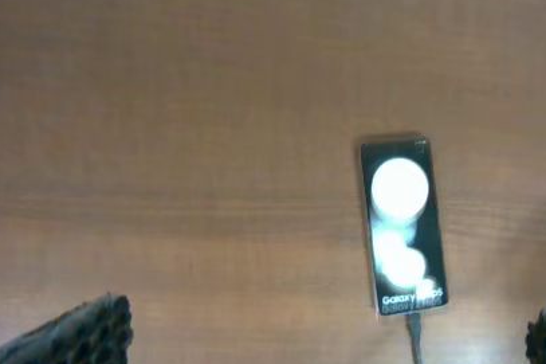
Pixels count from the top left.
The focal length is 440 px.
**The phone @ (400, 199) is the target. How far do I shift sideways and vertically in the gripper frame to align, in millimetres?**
right: 57 mm and down: 135 mm

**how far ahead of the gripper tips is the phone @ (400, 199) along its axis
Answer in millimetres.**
approx. 291 mm

